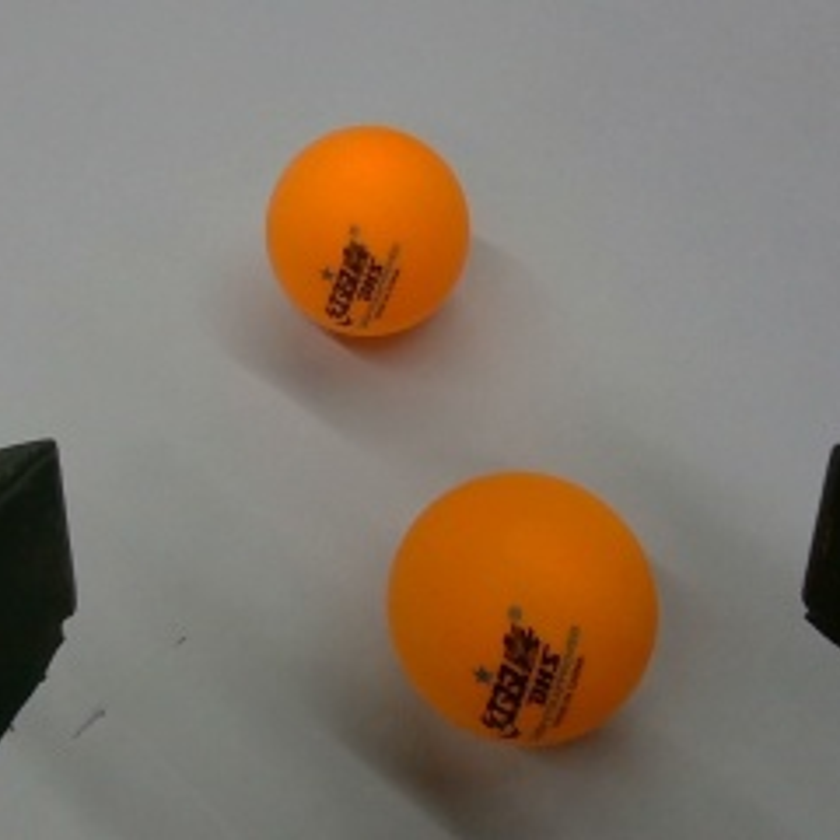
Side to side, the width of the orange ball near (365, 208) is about 37 millimeters.
